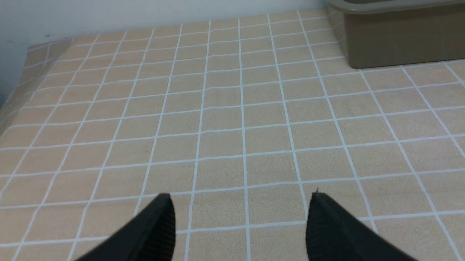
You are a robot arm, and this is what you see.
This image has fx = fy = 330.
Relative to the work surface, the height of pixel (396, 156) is 0.0 centimetres.
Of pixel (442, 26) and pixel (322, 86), pixel (322, 86) is lower.
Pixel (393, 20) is 6.9 centimetres above the work surface.
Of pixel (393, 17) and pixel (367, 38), pixel (367, 38) is lower.
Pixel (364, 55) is 2.3 centimetres above the work surface.
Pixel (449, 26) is 5.5 centimetres above the work surface.
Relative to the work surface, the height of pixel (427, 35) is 4.5 centimetres.
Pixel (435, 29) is 5.2 centimetres above the work surface.
